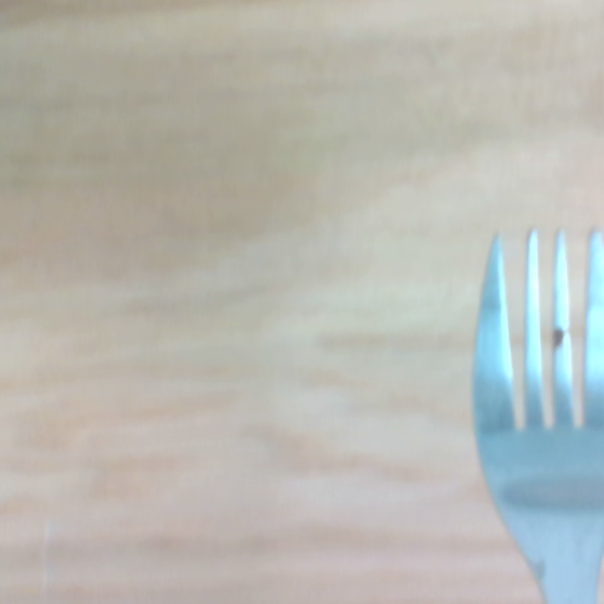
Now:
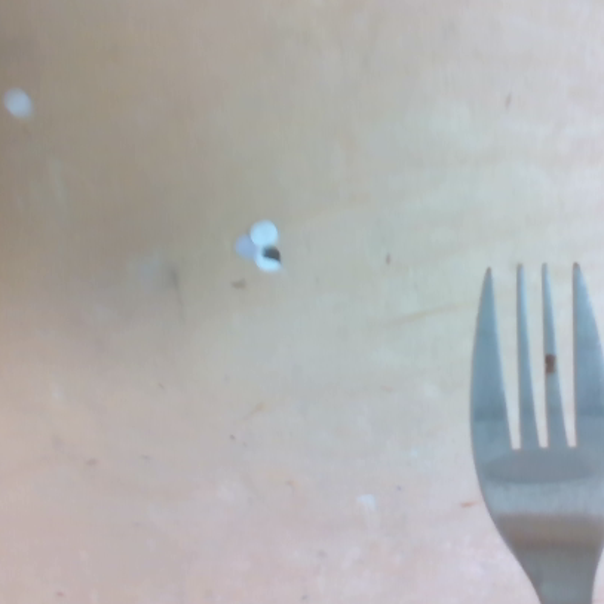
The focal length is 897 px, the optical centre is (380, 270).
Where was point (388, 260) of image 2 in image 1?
out of view
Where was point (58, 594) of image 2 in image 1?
out of view
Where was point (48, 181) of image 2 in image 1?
out of view
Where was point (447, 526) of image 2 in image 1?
out of view
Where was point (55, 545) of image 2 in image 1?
out of view
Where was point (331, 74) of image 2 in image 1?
out of view
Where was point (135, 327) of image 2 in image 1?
out of view
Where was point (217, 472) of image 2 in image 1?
out of view
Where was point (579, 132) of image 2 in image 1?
out of view
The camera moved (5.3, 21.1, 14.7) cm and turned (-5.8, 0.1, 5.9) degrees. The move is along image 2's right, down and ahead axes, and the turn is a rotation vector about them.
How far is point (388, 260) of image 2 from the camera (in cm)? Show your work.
Same point in image 1: out of view, so can't triangulate
Estimated depth ≈ 29.4 cm
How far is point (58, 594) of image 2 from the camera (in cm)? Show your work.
Same point in image 1: out of view, so can't triangulate
Estimated depth ≈ 29.2 cm
